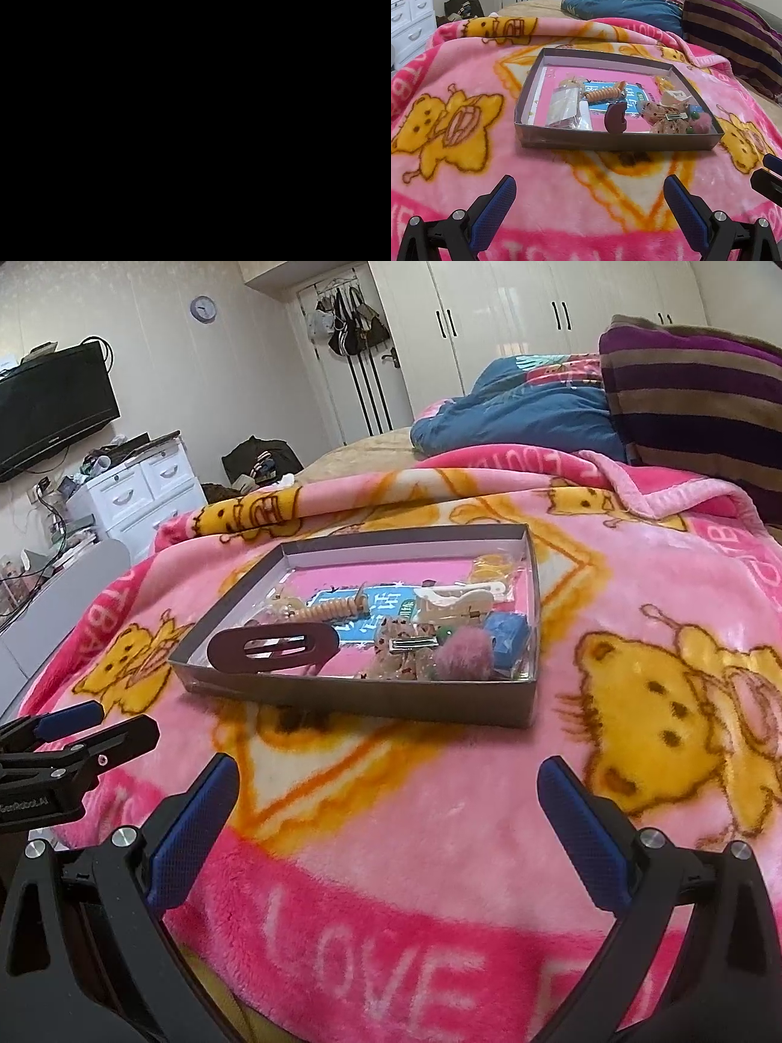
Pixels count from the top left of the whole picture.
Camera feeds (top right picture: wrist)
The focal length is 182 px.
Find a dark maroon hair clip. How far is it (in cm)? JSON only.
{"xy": [614, 120], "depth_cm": 17.9}
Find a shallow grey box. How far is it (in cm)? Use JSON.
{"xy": [618, 144], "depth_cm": 21.2}
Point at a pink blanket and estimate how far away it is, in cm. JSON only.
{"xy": [442, 176], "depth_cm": 15.9}
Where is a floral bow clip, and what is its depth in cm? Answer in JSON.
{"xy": [669, 117], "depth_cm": 25.0}
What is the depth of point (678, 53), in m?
0.52
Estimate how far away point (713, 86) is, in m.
0.41
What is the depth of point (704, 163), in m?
0.23
